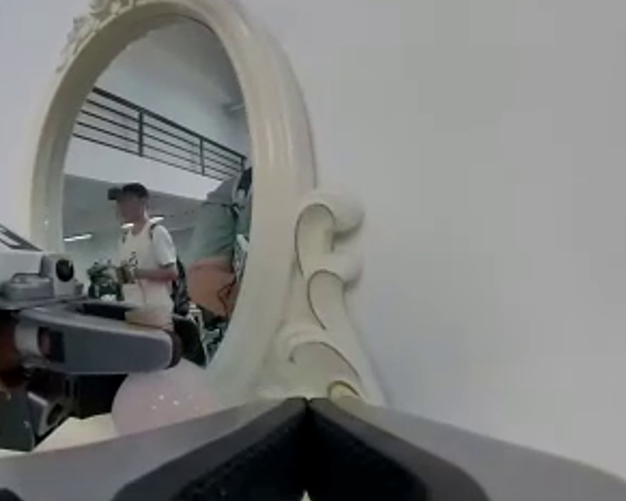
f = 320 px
Q: 20 in: is the surface at (530, 411) farther than that from the camera? Return a boolean.
A: False
Q: How long would a straight line from the surface at (388, 252) to the surface at (177, 385) be, in inches?
A: 8.0 in.
Q: Which one is farther, camera-wise: the surface at (536, 78) or the surface at (177, 385)?
A: The surface at (536, 78).
